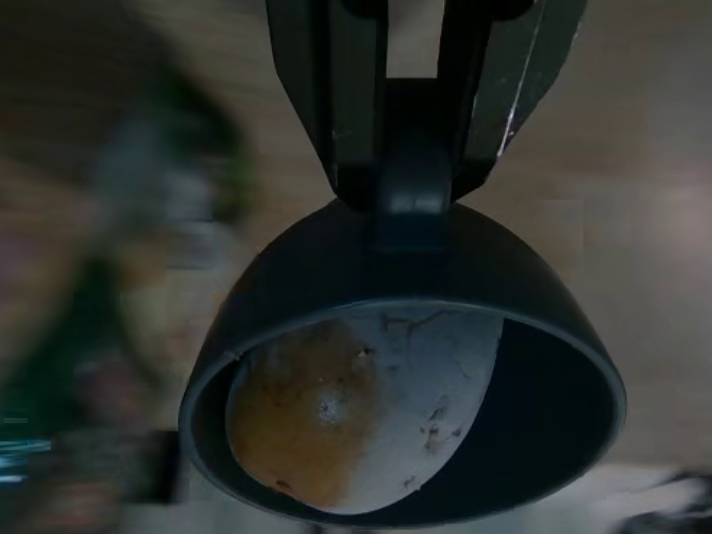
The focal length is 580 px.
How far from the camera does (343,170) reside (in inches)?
3.24

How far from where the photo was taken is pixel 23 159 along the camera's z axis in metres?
0.24

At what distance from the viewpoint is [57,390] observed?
0.14m

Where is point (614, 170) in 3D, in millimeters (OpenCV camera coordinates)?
(111, -41, 244)

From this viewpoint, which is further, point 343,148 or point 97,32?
point 97,32

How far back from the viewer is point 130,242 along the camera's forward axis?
6.63 inches

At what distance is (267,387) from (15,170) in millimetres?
200

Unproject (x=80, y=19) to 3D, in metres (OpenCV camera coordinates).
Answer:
(-0.092, -0.083, 0.190)

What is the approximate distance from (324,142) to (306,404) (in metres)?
0.06

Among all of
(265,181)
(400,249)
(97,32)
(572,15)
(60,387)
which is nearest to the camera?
(572,15)

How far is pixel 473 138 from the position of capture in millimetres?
79

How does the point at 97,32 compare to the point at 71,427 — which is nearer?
the point at 71,427

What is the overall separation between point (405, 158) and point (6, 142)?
0.22 metres

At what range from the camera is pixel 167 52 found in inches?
7.90

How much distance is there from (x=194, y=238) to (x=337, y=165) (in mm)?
132

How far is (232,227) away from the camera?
23.3 cm

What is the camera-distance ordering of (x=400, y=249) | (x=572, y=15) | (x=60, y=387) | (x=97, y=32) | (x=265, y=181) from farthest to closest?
(x=265, y=181)
(x=97, y=32)
(x=60, y=387)
(x=400, y=249)
(x=572, y=15)

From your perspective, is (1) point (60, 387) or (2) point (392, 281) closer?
(2) point (392, 281)

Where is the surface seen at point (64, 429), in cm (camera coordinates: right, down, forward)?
(-7.5, 4.2, 14.5)

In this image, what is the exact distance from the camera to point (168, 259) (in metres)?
0.19

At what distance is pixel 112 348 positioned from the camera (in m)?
0.16

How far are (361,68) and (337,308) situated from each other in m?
0.03

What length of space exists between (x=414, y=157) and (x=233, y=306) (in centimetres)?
4.5
